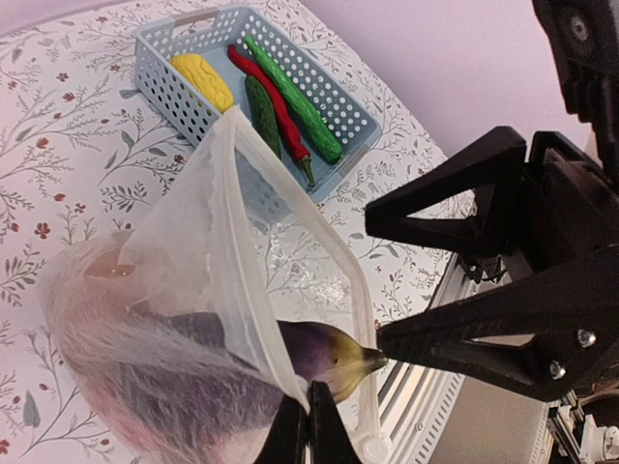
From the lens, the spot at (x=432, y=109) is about 73.1 centimeters away.
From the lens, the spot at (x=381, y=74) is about 75.6 centimeters away.
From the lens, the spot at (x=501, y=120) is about 64.4 centimeters away.
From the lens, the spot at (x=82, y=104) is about 31.6 centimeters away.
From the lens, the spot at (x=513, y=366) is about 9.7 centimeters away.
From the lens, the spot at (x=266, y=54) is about 45.2 centimeters away.
